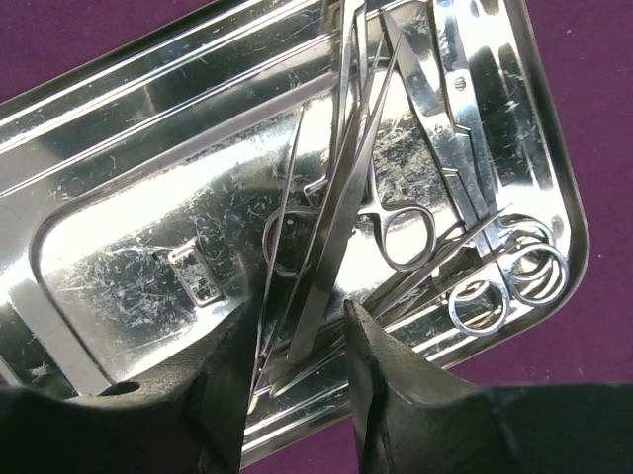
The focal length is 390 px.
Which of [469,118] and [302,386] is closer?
[469,118]

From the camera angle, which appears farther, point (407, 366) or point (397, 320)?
point (397, 320)

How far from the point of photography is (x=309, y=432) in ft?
0.575

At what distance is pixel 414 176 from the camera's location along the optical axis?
0.507 feet

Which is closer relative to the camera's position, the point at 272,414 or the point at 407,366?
the point at 407,366

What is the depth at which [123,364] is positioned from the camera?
0.529ft

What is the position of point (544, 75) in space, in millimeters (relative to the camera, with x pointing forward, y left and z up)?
(148, -86, 64)

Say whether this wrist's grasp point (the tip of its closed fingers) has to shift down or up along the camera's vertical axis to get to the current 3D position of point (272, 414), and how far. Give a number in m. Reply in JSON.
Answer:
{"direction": "down", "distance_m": 0.054}

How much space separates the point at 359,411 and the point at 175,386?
49 millimetres

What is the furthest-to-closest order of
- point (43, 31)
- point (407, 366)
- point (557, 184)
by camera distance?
point (557, 184) > point (43, 31) > point (407, 366)

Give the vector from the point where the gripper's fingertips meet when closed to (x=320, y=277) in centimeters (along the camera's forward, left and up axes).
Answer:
(1.1, -0.7, 0.9)

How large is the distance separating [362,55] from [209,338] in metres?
0.111

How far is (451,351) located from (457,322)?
1.5 centimetres

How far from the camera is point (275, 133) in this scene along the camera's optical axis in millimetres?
145

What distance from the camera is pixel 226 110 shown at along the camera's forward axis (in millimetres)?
141

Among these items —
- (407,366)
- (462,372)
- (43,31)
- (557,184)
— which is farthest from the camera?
(462,372)

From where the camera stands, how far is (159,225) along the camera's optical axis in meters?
0.149

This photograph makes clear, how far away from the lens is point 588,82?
155mm

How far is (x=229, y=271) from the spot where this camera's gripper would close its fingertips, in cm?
3.3

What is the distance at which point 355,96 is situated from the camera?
0.471 feet

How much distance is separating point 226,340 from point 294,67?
9.9cm

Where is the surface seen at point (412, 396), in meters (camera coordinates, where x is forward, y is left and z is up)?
(0.062, -0.014, -0.025)

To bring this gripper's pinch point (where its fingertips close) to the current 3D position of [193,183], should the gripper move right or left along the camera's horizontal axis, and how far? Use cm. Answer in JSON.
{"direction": "left", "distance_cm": 4.1}

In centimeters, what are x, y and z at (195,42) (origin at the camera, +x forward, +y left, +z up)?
(13.5, 4.5, 7.0)

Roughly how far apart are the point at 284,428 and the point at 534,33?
19.6 centimetres

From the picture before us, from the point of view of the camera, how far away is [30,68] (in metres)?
0.133
